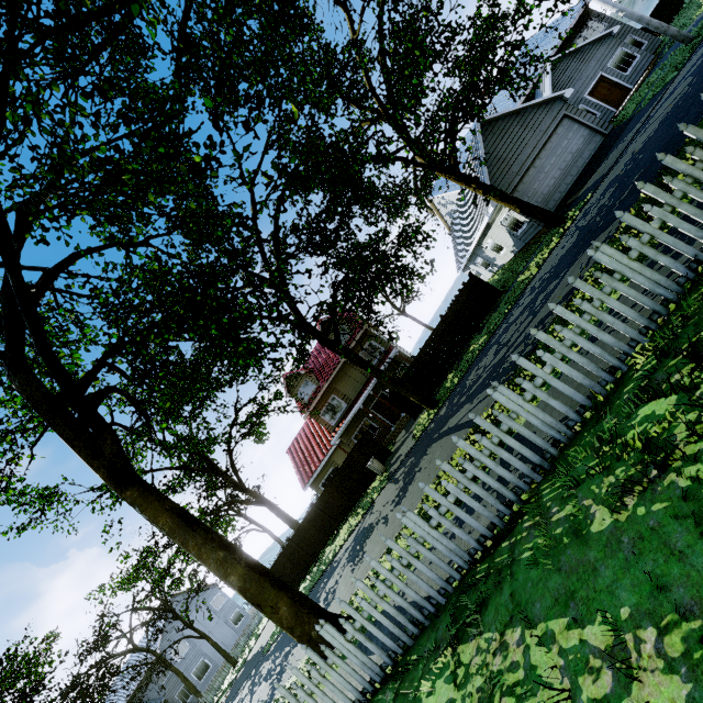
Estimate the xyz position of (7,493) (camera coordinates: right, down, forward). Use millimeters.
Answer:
(-11741, 4850, 11984)

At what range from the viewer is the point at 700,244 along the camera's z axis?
4.33m

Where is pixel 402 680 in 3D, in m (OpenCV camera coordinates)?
(0.61, 3.96, 4.23)

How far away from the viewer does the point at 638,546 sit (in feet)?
7.97

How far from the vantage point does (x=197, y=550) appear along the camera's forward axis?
8.05 metres

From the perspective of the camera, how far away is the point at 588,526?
2990mm

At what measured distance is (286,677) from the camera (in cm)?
1055

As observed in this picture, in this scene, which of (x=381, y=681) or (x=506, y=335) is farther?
(x=506, y=335)

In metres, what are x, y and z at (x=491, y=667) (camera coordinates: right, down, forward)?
(1.19, 2.68, 2.98)

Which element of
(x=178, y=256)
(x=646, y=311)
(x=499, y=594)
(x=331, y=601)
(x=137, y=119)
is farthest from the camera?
(x=137, y=119)

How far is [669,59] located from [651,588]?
86.3ft

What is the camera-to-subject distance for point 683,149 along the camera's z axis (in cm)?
736

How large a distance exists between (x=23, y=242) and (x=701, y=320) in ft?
51.0

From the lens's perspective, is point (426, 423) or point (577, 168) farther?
point (577, 168)

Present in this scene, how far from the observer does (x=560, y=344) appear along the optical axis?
4.19 meters

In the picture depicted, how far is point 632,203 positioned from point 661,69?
16.8m

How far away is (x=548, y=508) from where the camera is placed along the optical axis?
372cm

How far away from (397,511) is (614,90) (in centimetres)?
2912

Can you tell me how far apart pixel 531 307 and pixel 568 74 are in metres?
21.8

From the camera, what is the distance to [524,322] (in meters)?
11.1

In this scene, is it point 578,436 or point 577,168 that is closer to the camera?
point 578,436

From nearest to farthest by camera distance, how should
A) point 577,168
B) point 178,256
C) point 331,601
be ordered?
point 178,256 → point 331,601 → point 577,168

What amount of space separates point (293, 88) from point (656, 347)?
1077 cm
